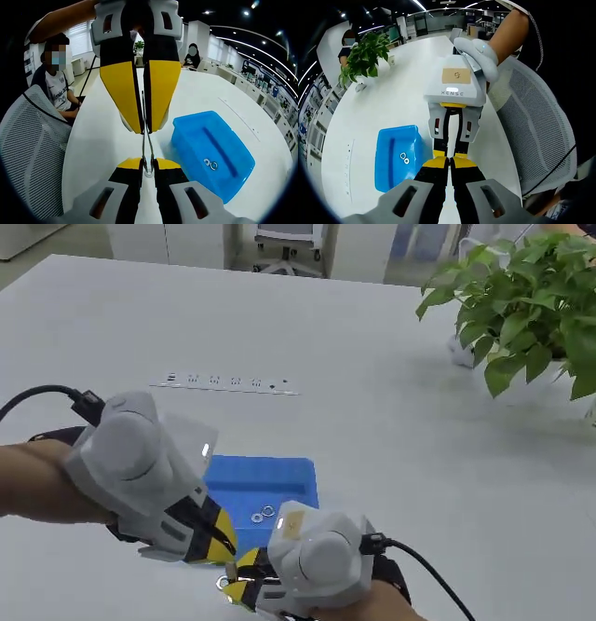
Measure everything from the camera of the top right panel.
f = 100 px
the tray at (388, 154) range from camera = 22 cm
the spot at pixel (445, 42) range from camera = 88 cm
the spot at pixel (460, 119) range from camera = 16 cm
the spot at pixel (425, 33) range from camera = 451 cm
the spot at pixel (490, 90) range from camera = 37 cm
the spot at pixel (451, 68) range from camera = 8 cm
